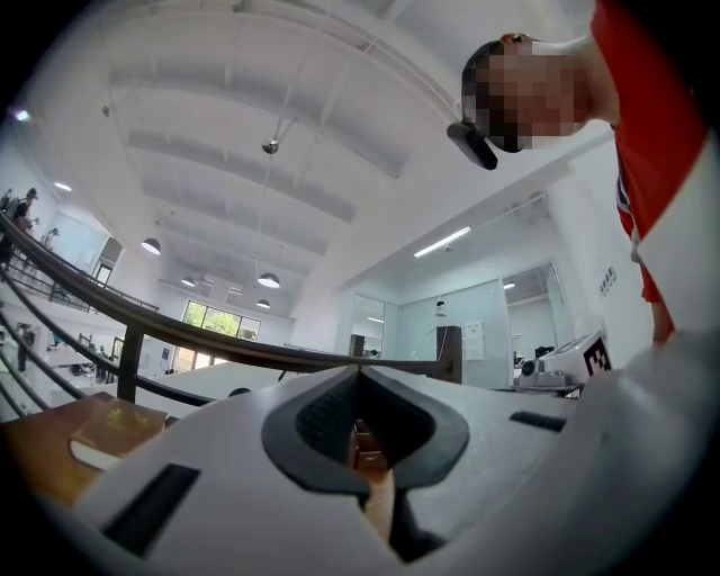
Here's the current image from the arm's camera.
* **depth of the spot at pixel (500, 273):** 2.6 meters.
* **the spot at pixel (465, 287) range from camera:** 3.1 meters.
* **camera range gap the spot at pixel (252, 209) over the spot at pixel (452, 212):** 2.0 meters.
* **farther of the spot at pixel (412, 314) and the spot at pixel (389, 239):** The spot at pixel (412, 314).
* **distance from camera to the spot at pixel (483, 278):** 2.8 meters.
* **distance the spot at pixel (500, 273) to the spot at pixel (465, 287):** 0.7 meters.
